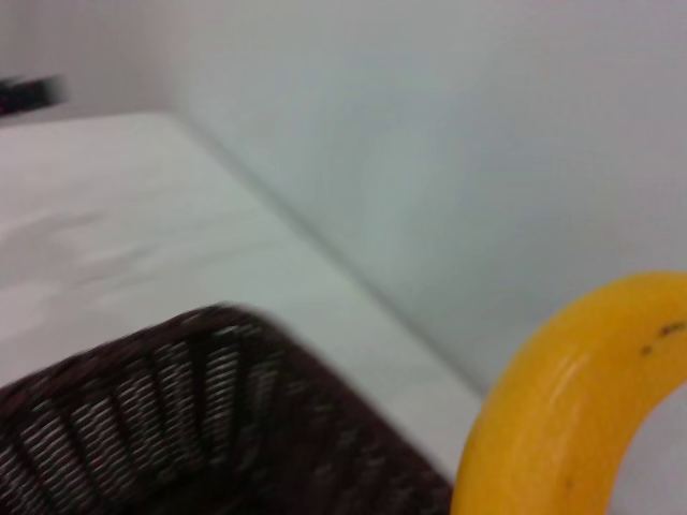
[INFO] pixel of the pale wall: <429, 161>
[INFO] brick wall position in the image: not visible
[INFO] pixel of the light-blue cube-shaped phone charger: light-blue cube-shaped phone charger not visible
